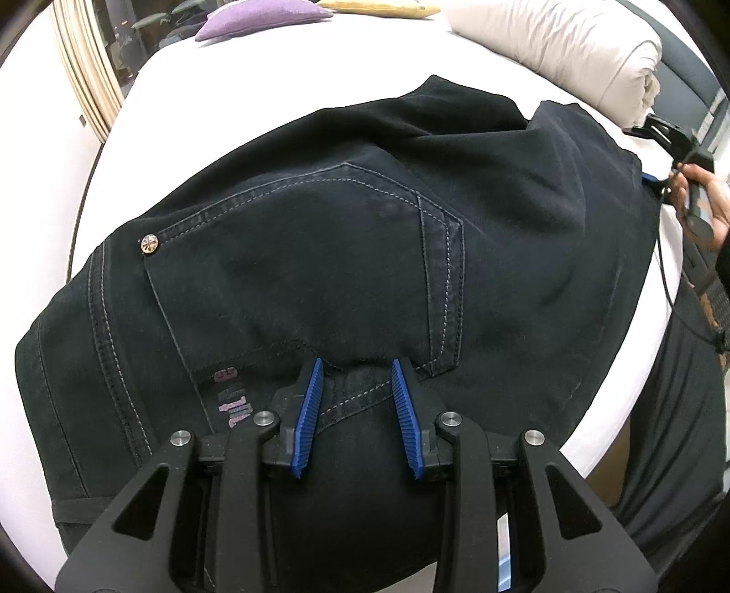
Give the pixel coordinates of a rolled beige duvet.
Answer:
[570,46]

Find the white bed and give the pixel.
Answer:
(191, 109)

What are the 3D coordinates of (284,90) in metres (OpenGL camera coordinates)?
(-0.094, 0.266, -0.279)

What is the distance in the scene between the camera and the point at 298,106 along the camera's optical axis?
25.4cm

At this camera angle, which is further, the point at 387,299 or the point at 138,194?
the point at 138,194

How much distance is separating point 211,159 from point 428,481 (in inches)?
10.98

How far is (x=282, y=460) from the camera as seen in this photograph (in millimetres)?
65

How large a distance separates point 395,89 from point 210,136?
231 mm

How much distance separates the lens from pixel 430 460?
2.58 inches

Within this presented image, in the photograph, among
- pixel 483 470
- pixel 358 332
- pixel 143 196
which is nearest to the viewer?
pixel 483 470

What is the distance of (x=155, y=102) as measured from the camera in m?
0.314

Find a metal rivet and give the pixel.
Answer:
[149,242]

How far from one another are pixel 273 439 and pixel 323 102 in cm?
32.0

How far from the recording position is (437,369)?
0.129m

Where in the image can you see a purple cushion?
(259, 16)

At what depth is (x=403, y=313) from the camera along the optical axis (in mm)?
131

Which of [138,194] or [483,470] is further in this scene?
[138,194]

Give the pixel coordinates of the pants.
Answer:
(346, 255)

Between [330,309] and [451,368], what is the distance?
0.215ft

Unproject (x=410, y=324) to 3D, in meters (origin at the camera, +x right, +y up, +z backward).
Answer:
(0.024, -0.012, -0.130)

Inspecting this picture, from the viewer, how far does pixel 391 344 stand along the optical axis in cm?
12.8

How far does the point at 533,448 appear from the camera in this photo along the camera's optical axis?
6.1cm
